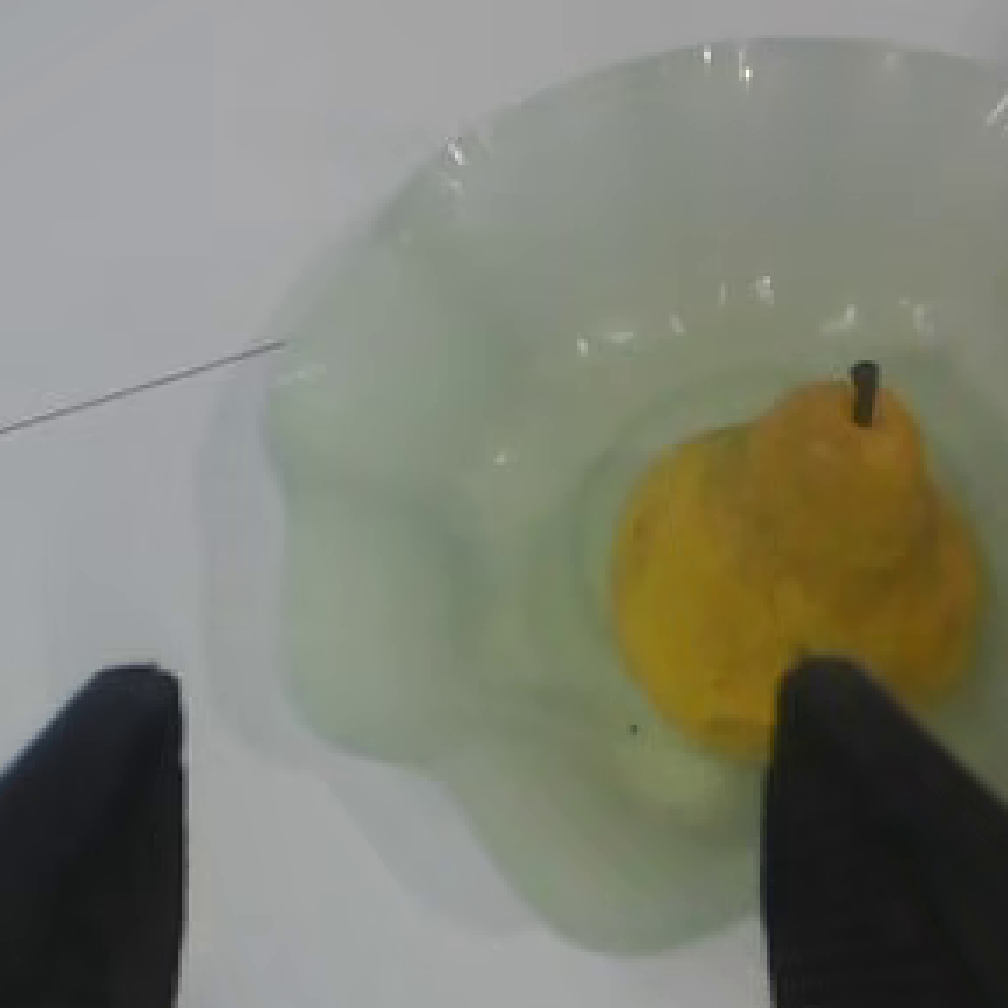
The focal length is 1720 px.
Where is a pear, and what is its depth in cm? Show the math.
Pixel: (803, 561)
Endpoints: (614, 623), (962, 516)
Size in pixels = sqrt((962 - 614)^2 + (623 - 516)^2) = 364 px
Actual size: about 7.3 cm
Distance from the camera = focal length * actual size / size in pixels = 1720 * 7.3 / 364 = 34.5 cm
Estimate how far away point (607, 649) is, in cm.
39.4
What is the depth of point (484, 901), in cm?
36.9
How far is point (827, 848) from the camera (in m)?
0.103
